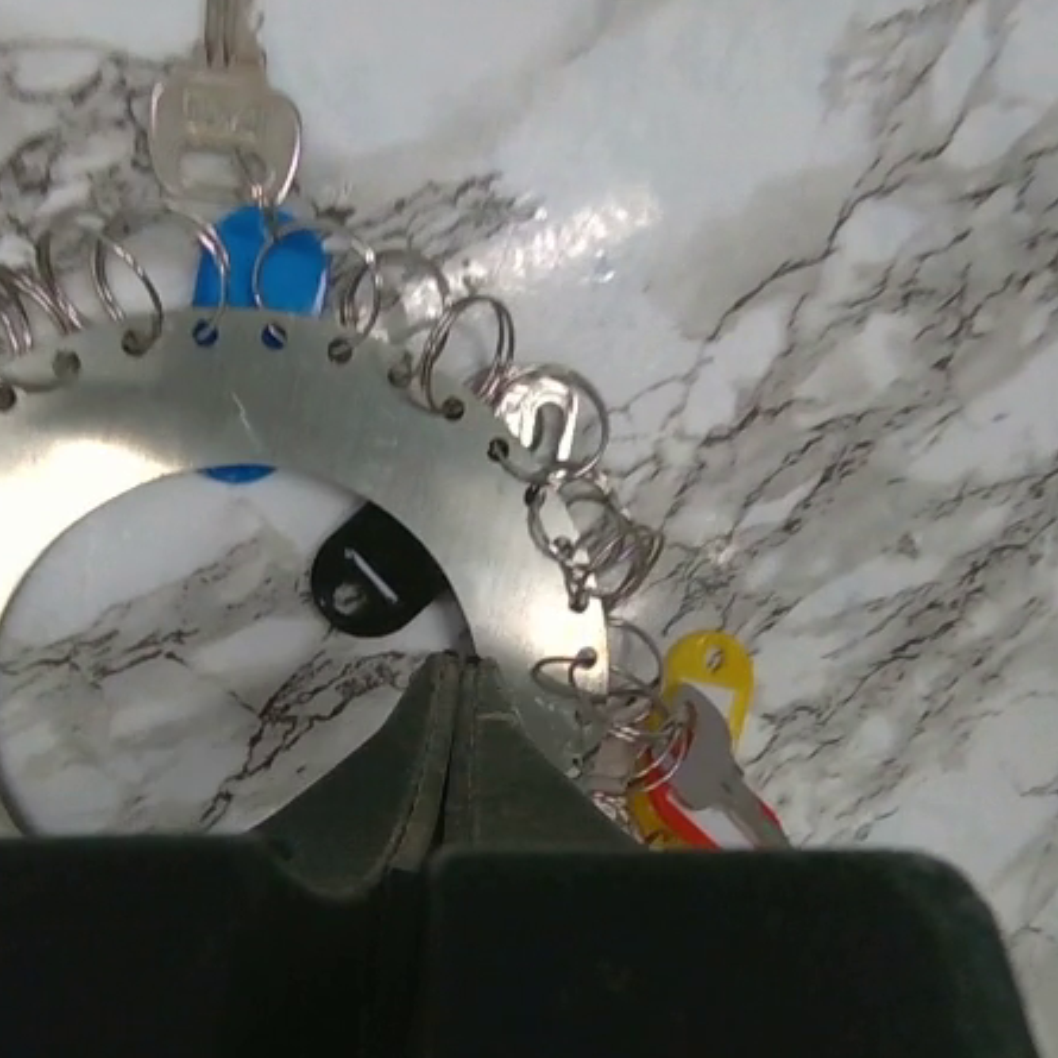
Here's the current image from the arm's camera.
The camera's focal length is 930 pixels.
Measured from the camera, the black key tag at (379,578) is 0.178 m away.
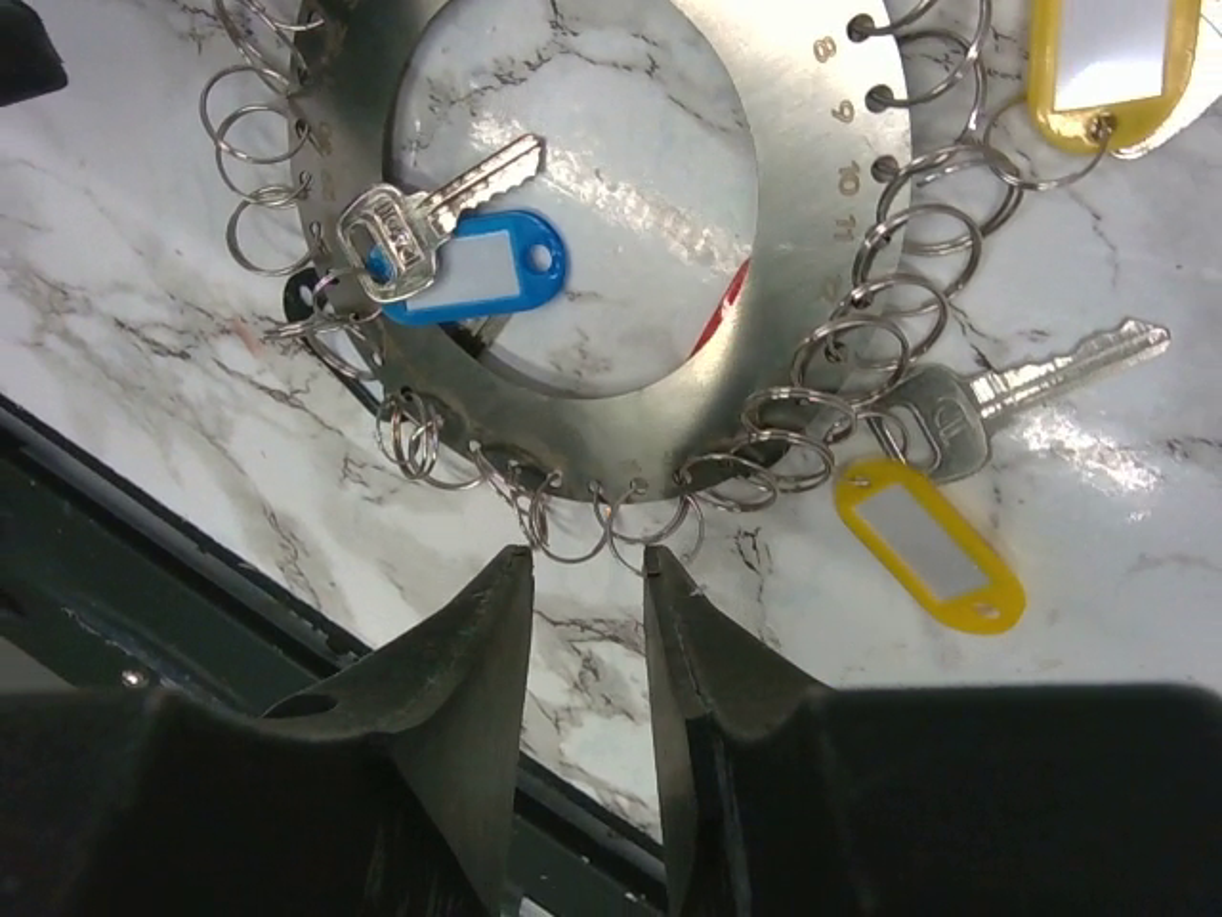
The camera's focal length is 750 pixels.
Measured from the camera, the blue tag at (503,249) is 0.169 m away.
